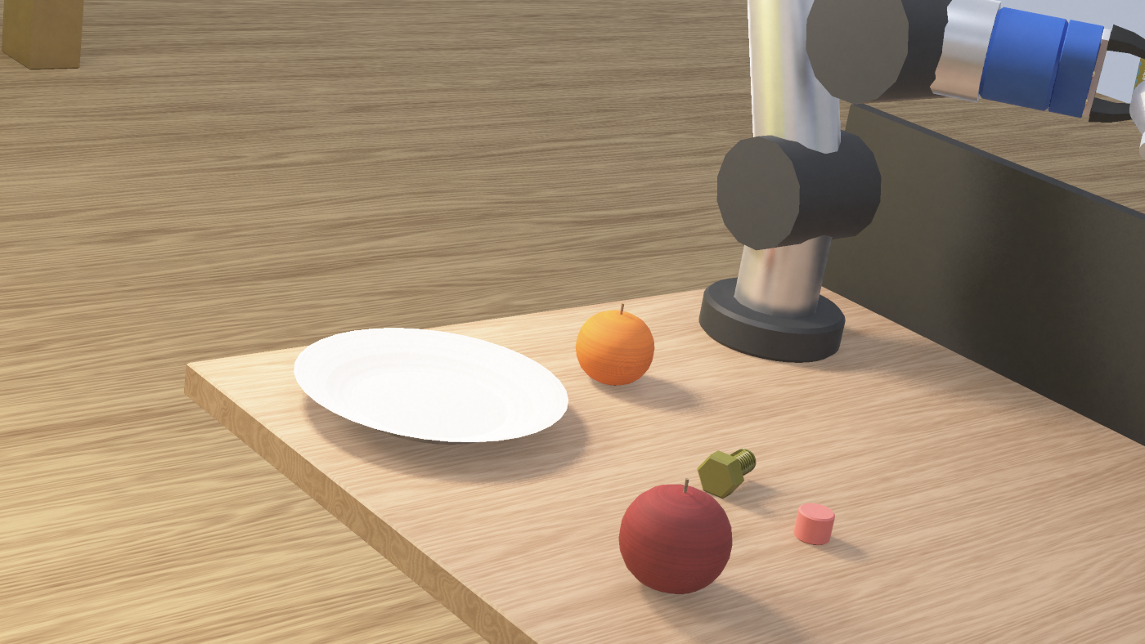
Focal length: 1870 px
Q1. quick q: the spot at pixel (x=614, y=92) under 30ft from the cam? Answer yes or no.
A1. yes

Q2. Depth to the bolt at (x=725, y=471), please. Use feet.
A2. Around 4.7ft.

Q3. Does the cylinder at (x=814, y=524) lie beyond 6.7ft of the camera? Answer yes or no.
A3. no

Q4. Which is further off, the spot at pixel (x=361, y=307) or the spot at pixel (x=1015, y=556)?
A4. The spot at pixel (x=361, y=307), by depth.

Q5. Can you tell how far the spot at pixel (x=743, y=494) is from the camera? Use feet.
A5. Somewhere near 4.8ft.

Q6. Which of the two, the spot at pixel (x=720, y=556) or the plate at (x=431, y=386), is further from the camera?
A6. That's the plate at (x=431, y=386).

Q7. how far away is the spot at pixel (x=887, y=61) from the camera in this shot
Use feet.
A7. Close to 4.7ft.

Q8. Determine whether the spot at pixel (x=702, y=574) is positioned at a distance of less than 8.5ft from the camera. Answer yes or no.
A8. yes

